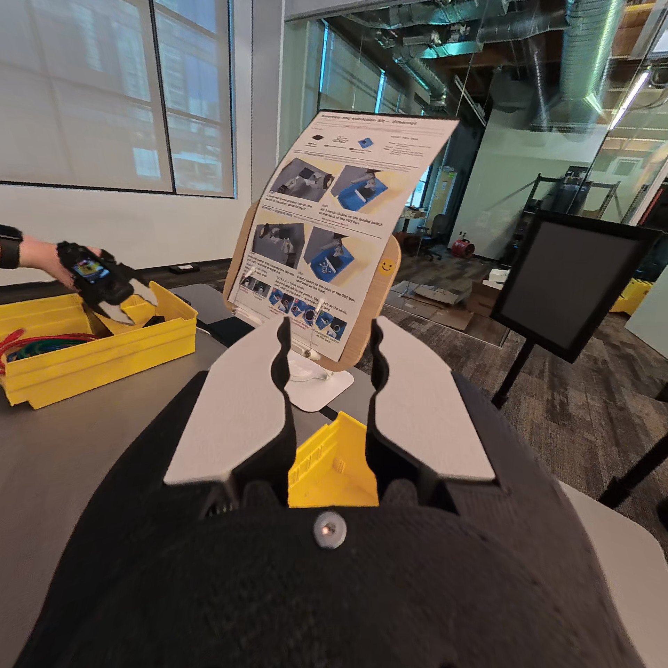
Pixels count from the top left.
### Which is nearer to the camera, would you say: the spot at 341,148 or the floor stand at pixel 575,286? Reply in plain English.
In this photo, of the spot at 341,148 and the floor stand at pixel 575,286, the one closer to the camera is the spot at 341,148.

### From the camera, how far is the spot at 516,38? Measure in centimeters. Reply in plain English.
The estimated depth of the spot at 516,38 from the camera is 303.3 centimeters.

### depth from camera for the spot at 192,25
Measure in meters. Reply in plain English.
Relative to the camera, the spot at 192,25 sits at a depth of 2.478 meters.

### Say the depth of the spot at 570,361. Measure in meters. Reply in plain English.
The z-distance from the camera to the spot at 570,361 is 0.687 meters.

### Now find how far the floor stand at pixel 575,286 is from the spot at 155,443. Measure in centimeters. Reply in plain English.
The straight-line distance between the spot at 155,443 and the floor stand at pixel 575,286 is 86.3 centimeters.

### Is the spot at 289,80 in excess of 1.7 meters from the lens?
Yes

